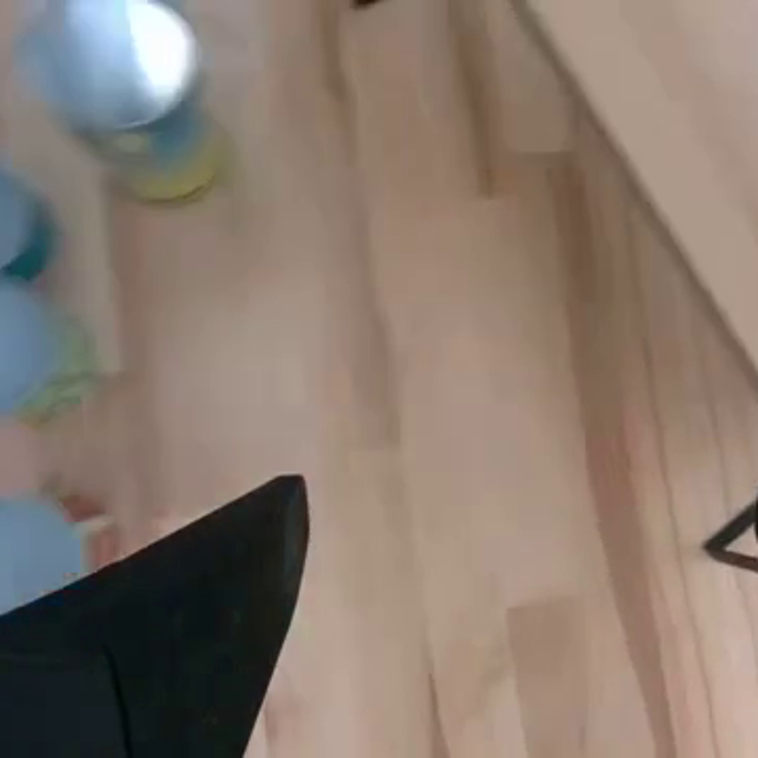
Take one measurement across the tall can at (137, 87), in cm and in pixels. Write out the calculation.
Actual size ≈ 6.4 cm
Opposite edges: (82, 138), (195, 36)
Apparent size = √((195 − 82)² + (138 − 36)²) = 152 px
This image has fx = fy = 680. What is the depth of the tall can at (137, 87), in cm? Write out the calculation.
Depth = focal length × actual size / apparent size = 680 × 6.4 / 152 = 28.6 cm
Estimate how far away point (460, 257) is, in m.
0.41
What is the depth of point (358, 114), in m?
0.40
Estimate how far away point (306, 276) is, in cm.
38.4
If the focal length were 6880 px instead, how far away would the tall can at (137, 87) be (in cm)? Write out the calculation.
Depth = focal length × actual size / apparent size = 6880 × 6.4 / 152 = 289.7 cm
